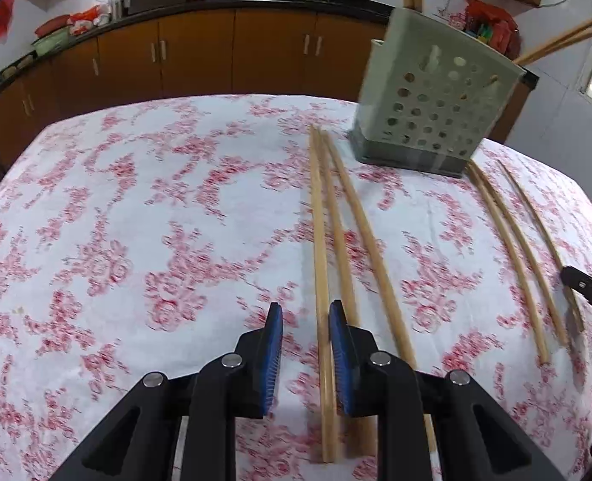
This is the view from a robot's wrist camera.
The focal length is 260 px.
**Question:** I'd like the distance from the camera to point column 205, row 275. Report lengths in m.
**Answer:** 0.139 meters

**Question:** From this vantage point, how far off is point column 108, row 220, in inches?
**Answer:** 6.1 inches

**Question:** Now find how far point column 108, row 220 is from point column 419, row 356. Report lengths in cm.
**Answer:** 21.9 centimeters

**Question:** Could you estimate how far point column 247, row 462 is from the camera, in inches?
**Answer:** 3.3 inches

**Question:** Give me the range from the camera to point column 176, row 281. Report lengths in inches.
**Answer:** 5.3 inches

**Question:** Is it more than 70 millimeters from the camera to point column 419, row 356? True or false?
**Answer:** True

